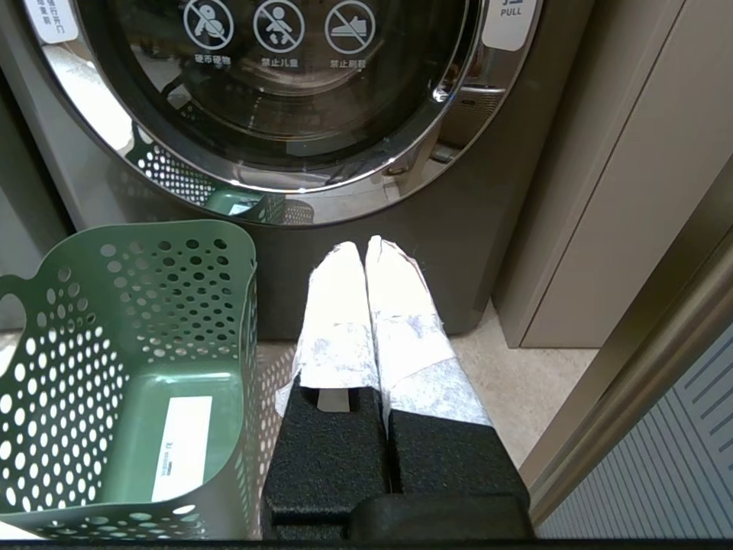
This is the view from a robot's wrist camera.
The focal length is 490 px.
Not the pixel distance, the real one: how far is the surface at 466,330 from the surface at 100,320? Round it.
61 centimetres
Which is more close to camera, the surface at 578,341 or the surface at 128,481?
the surface at 128,481
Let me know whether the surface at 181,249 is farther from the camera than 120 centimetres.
no
